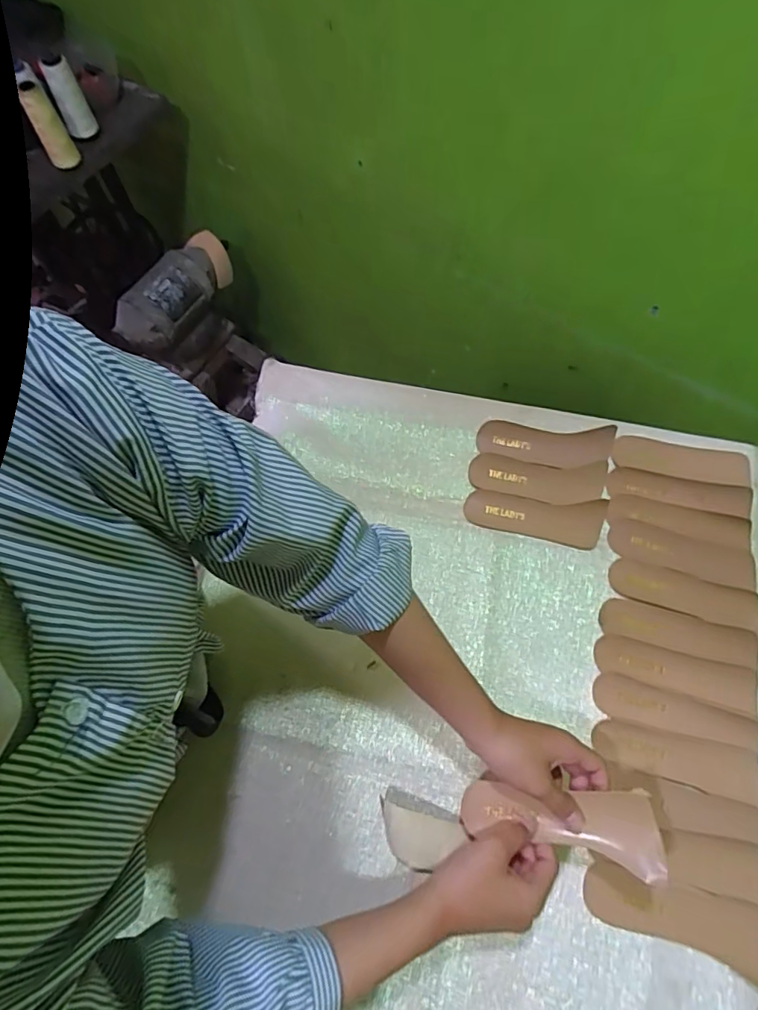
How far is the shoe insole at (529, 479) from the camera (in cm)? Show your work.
Endpoints: (468, 475), (605, 486)
Actual size ≈ 16.0 cm
Size in the image = √((605 − 468)² + (486 − 475)²) = 137 px
Focal length ≈ 530 px
Distance = focal length × actual size / size in the image = 530 × 16.0 / 137 = 61.9 cm
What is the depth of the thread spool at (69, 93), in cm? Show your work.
Endpoints: (50, 59), (90, 140)
Actual size ≈ 14.5 cm
Size in the image = √((90 − 50)² + (140 − 59)²) = 90 px
Distance = focal length × actual size / size in the image = 530 × 14.5 / 90 = 85.4 cm
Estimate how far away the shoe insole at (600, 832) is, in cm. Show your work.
Endpoints: (461, 798), (666, 854)
Actual size ≈ 17.3 cm
Size in the image = √((666 − 461)² + (854 − 798)²) = 213 px
Distance = focal length × actual size / size in the image = 530 × 17.3 / 213 = 43.0 cm
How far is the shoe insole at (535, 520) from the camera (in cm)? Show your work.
Endpoints: (464, 515), (603, 526)
Actual size ≈ 15.8 cm
Size in the image = √((603 − 464)² + (526 − 515)²) = 139 px
Distance = focal length × actual size / size in the image = 530 × 15.8 / 139 = 60.2 cm
